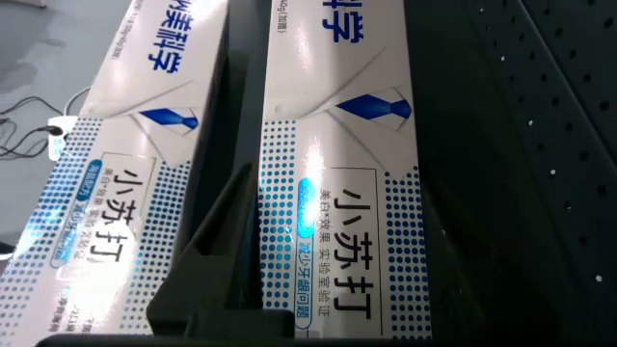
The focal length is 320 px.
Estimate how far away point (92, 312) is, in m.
0.11
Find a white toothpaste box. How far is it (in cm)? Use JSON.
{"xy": [82, 279], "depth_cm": 11.2}
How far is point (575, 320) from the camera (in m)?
0.20
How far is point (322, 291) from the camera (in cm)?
9.8
